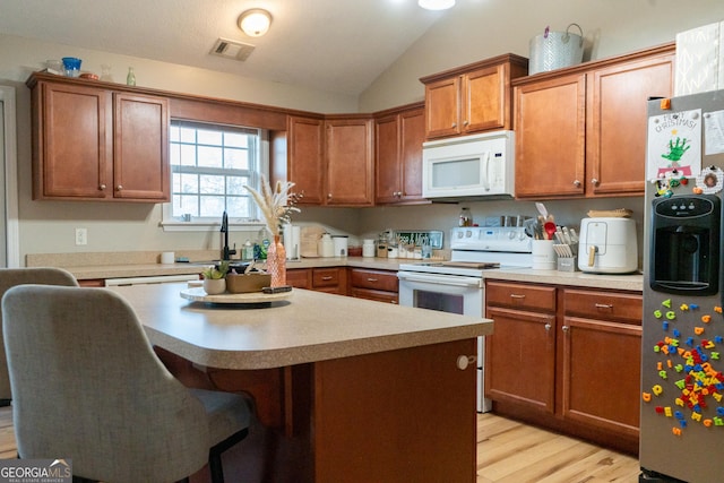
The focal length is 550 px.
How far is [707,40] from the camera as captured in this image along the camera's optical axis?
2.51 meters

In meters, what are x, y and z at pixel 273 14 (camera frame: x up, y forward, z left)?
(1.66, 4.00, 0.65)

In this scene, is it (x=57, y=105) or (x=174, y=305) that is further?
(x=57, y=105)

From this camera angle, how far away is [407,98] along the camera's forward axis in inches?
189

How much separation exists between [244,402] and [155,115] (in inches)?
114

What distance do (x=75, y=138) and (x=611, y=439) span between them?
3.68 meters

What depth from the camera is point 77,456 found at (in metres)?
1.29

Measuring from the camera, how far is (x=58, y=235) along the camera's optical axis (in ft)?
12.5

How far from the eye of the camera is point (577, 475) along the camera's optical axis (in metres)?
2.56

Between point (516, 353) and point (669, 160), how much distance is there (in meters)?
1.38

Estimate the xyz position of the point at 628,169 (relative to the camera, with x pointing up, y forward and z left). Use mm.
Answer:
(400, 3025, -1472)

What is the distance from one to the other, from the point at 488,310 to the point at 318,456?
2.26 meters

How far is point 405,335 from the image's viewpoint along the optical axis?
142 centimetres

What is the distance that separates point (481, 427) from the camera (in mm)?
3229

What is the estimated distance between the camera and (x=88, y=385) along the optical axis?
4.05 ft

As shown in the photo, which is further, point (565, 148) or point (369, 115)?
point (369, 115)

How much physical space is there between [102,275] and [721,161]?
3319mm

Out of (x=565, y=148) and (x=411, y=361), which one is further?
(x=565, y=148)

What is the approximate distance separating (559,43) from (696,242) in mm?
1644

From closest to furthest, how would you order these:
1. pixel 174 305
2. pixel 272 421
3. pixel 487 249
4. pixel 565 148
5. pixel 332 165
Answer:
pixel 272 421
pixel 174 305
pixel 565 148
pixel 487 249
pixel 332 165

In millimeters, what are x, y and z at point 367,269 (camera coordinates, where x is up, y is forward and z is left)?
(-223, 4324, -40)

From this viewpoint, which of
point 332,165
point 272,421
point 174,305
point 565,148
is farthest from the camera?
point 332,165

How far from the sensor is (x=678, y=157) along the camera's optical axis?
238 cm
